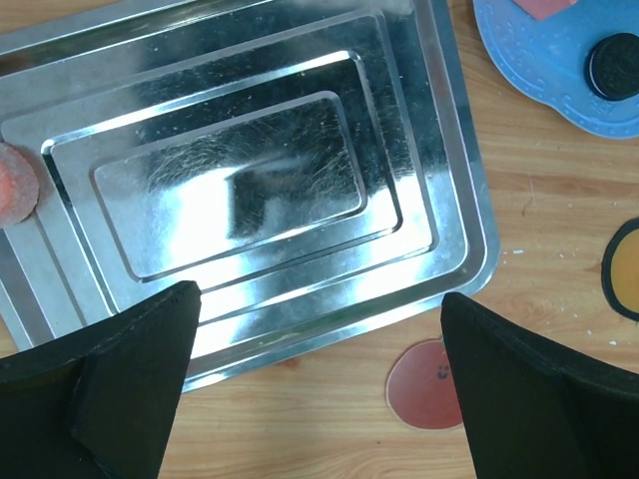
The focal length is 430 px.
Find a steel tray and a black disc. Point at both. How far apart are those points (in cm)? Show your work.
Steel tray: pixel (242, 134), depth ≈ 29.5 cm
Black disc: pixel (618, 65), depth ≈ 30.1 cm
Offset across the image ≈ 27.0 cm
Depth offset = 30.1 − 29.5 = 0.6 cm
Total distance = √(offset across the image² + depth offset²) = √(27.0² + 0.6²) = 27.0 cm
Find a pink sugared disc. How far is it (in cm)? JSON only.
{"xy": [421, 396], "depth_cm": 35.0}
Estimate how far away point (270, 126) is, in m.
0.30
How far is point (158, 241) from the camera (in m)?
0.30
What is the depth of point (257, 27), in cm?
28.3
